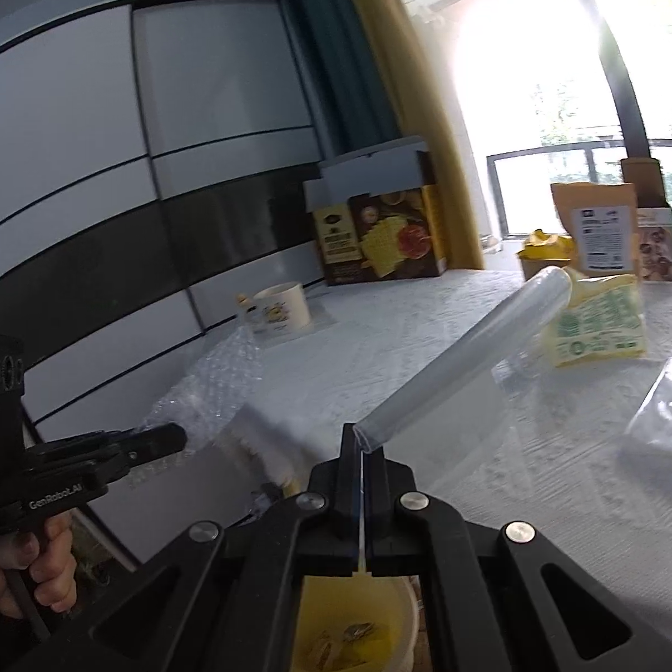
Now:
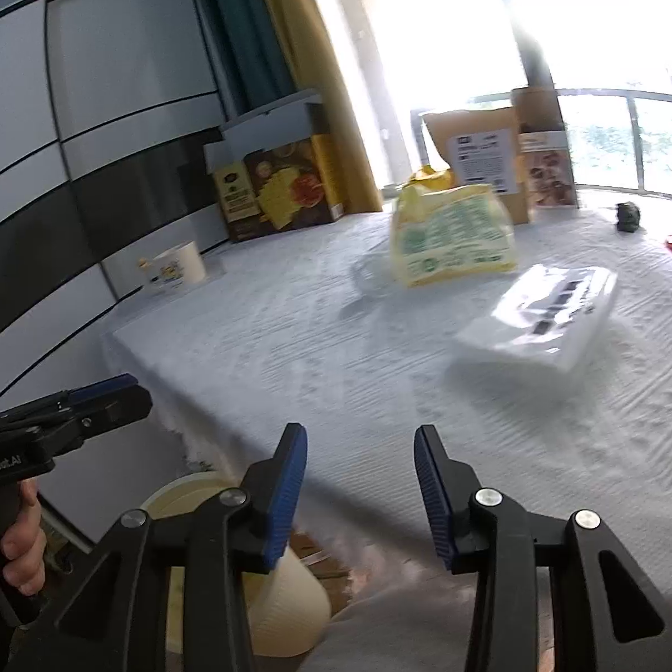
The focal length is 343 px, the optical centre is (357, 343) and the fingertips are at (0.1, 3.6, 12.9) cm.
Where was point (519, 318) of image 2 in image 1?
out of view
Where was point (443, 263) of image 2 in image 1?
[589, 347]
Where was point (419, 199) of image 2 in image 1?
[578, 286]
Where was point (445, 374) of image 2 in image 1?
[616, 464]
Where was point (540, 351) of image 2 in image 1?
out of view
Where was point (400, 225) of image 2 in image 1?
[559, 309]
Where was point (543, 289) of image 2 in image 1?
out of view
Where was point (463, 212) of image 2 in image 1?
[613, 302]
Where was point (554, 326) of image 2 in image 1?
out of view
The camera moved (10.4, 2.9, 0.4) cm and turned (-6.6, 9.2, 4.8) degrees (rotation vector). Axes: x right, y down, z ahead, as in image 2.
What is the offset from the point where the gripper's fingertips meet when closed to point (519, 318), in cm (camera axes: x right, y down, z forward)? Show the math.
Match in image 1: out of view, so can't triangulate
Depth by eye ~ 20.0 cm
Right of the camera ~ 10.3 cm
Down from the camera ~ -1.6 cm
Offset = (right, down, depth) - fingertips = (10.3, -1.6, 20.0) - (0.1, 3.6, 12.9) = (10.2, -5.2, 7.1) cm
Would closing now pinch that exact spot? no
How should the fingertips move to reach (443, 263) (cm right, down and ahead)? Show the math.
Match in image 1: (589, 347)
Lens distortion: too large to triangulate
Depth by eye ~ 32.1 cm
Right of the camera ~ 8.3 cm
Down from the camera ~ -7.8 cm
Offset = (right, down, depth) - fingertips = (8.3, -7.8, 32.1) - (0.1, 3.6, 12.9) = (8.2, -11.4, 19.2) cm
Would closing now pinch that exact spot? no
